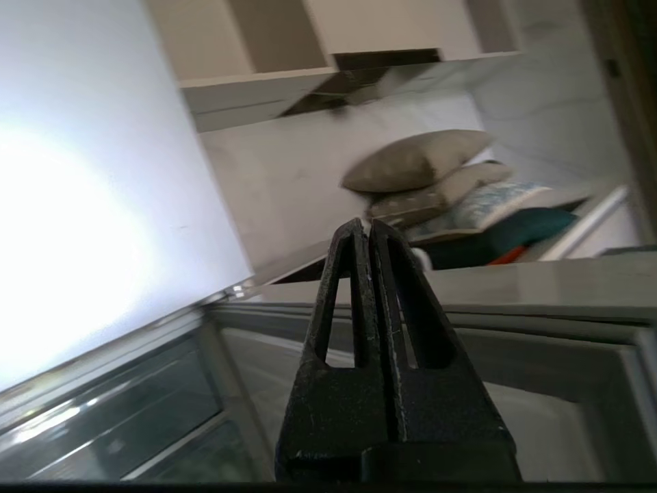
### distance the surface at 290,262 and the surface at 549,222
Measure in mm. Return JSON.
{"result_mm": 831}

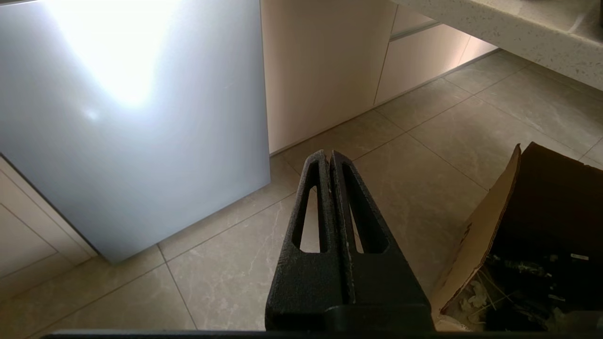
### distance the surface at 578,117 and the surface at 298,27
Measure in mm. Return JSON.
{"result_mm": 1597}

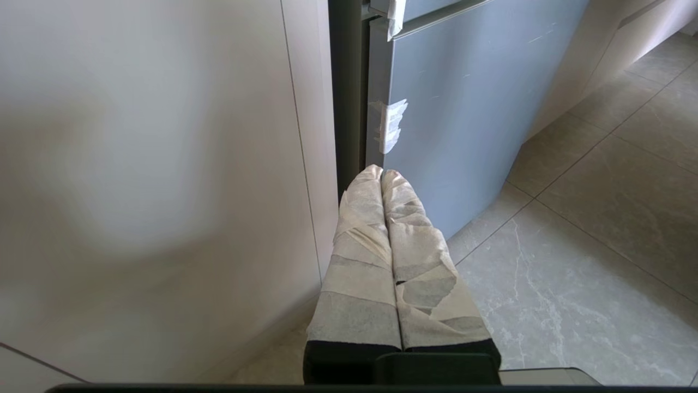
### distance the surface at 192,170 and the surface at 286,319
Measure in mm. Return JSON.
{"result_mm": 561}

